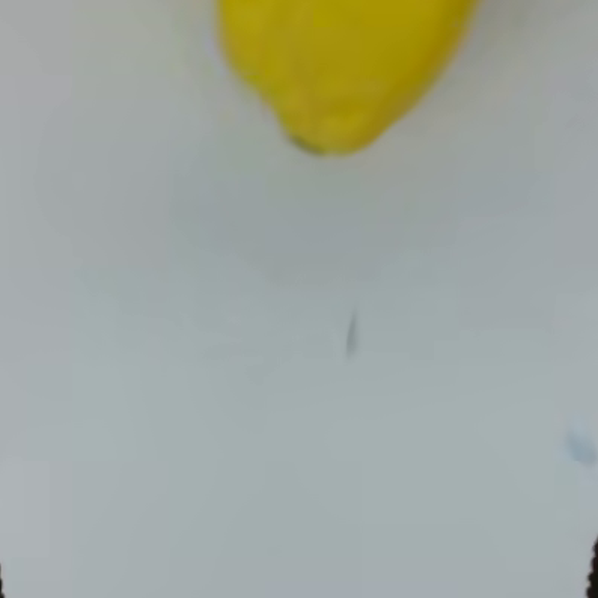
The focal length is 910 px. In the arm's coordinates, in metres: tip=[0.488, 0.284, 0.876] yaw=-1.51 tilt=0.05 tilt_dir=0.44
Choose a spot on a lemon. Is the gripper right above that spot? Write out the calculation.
Lemon: pixel (341, 53)
Where the gripper would land: (292, 270)
Gap right in the picture ≈ 0.011 m
Gap up in the picture ≈ 0.061 m
Picture right, in the arm's axes = (cos(yaw), sin(yaw)) = (cos(-1.51), sin(-1.51)) = (0.061, -0.998)
Picture up, in the arm's axes = (-sin(yaw), cos(yaw)) = (0.998, 0.061)
Move = gap right * picture right + gap up * picture up = 0.011 * (0.061, -0.998) + 0.061 * (0.998, 0.061) = (0.062, -0.007) m
Target = tip + move = (0.488, 0.284) + (0.062, -0.007) = (0.550, 0.277) m
Distance to move = sqrt(0.062^2 + (-0.007)^2) = 0.062 m
Lined up (within 0.02 m)? 0.062 >= 0.02, so no
